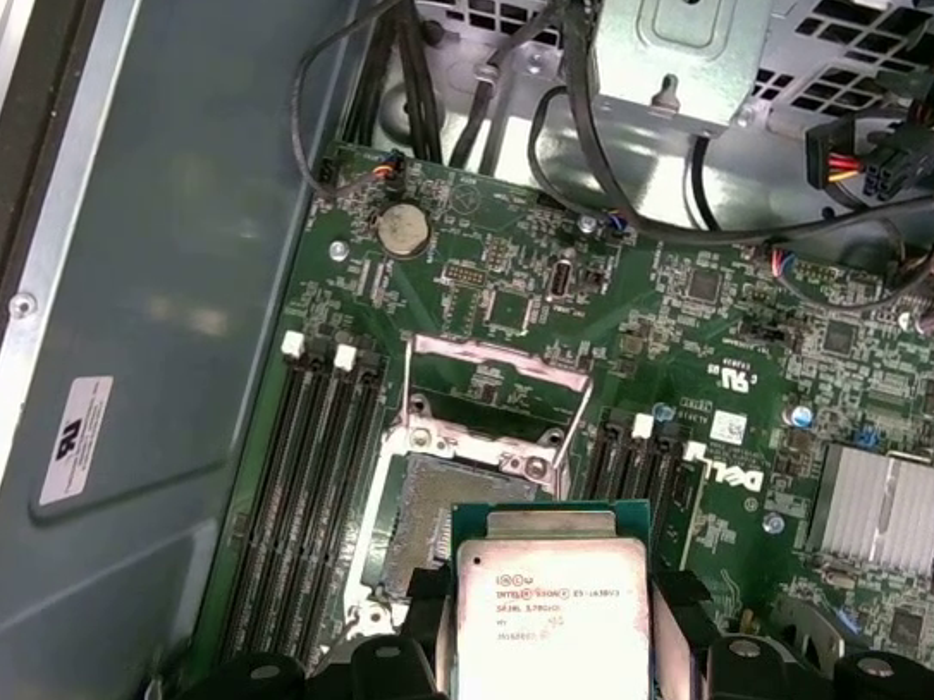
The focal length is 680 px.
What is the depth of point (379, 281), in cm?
27.4
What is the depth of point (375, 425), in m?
0.269
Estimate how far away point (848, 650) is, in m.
0.201
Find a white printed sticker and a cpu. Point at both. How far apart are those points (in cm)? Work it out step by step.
White printed sticker: pixel (78, 442), depth ≈ 16.0 cm
Cpu: pixel (553, 632), depth ≈ 14.7 cm
Difference in the image plane ≈ 11.9 cm
Depth difference = 16.0 - 14.7 = 1.3 cm
Straight-line distance = √(difference in the image plane² + depth difference²) = √(11.9² + 1.3²) = 12.0 cm
